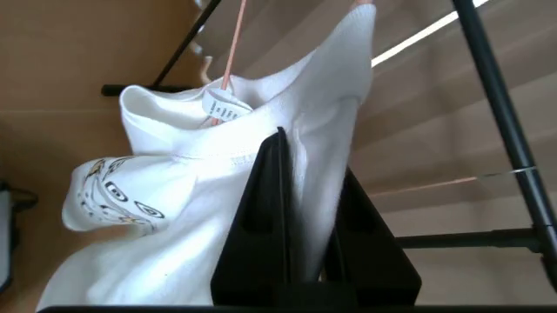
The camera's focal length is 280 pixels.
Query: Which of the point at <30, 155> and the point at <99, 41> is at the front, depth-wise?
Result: the point at <30, 155>
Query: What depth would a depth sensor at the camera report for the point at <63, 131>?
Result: 1019mm
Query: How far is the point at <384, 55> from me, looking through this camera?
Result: 683mm
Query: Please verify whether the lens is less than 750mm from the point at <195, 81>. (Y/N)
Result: N
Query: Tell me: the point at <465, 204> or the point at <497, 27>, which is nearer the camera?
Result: the point at <497, 27>
